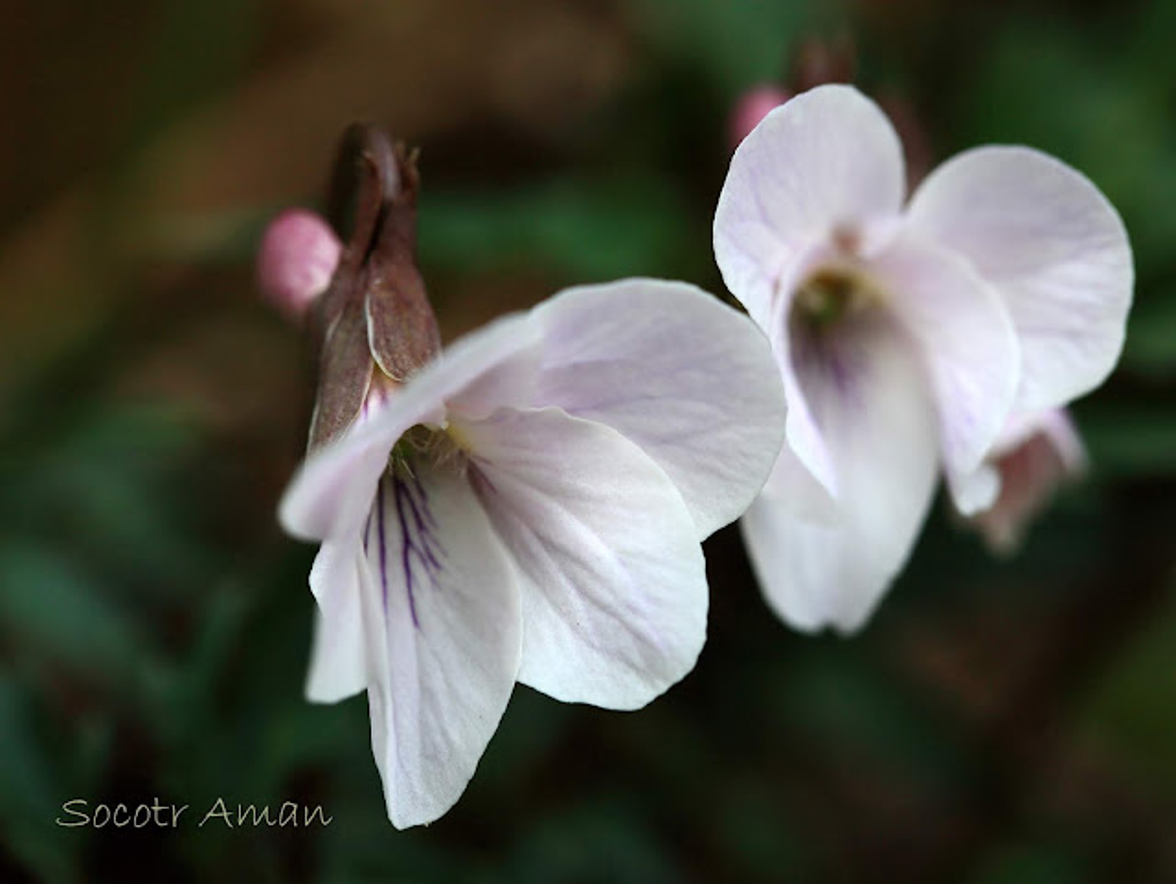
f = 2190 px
> What's the depth to the curled brown sepal @ (370, 285)?
Close to 87 millimetres.
> What's the depth to the white violet flower @ (524, 508)?
It's about 87 millimetres away.
> depth from camera for point (640, 339)
It's about 82 millimetres away.
> What's the distance to the pale pink flower @ (903, 329) from the camera position?
That's 99 millimetres.
> How far is the white petal @ (436, 640) from where the picture was taken?
I'd say 85 millimetres.
> How much distance separates the camera from point (780, 568)?
98 millimetres, roughly.
